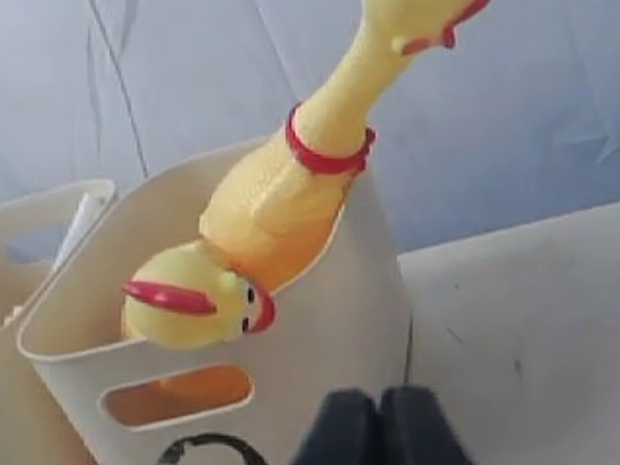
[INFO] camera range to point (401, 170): 86 cm
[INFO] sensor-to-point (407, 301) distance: 67 cm
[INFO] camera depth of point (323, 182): 52 cm
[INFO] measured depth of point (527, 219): 85 cm
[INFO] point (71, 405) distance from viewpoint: 50 cm
